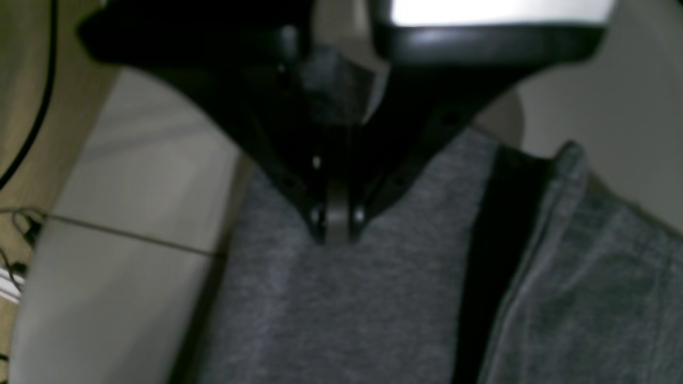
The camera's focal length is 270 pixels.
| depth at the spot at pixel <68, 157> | 27.4 in |
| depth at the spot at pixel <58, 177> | 26.8 in |
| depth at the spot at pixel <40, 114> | 27.7 in |
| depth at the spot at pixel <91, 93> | 28.9 in |
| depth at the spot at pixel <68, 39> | 29.5 in |
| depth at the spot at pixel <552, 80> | 6.1 in |
